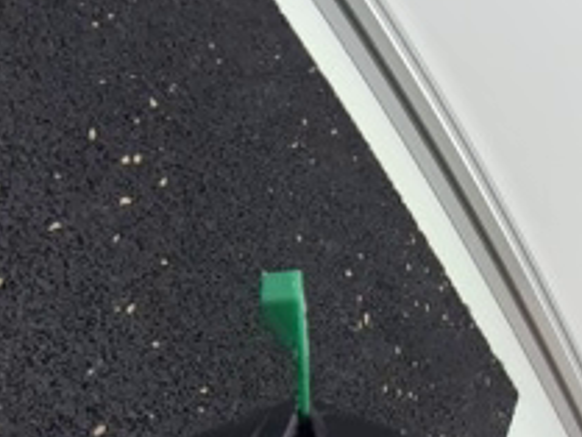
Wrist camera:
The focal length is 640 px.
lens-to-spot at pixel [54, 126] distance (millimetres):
247
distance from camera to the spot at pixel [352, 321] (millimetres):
354
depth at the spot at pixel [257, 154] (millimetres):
343
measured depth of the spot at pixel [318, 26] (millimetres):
483
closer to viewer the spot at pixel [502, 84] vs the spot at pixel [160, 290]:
spot at pixel [160, 290]
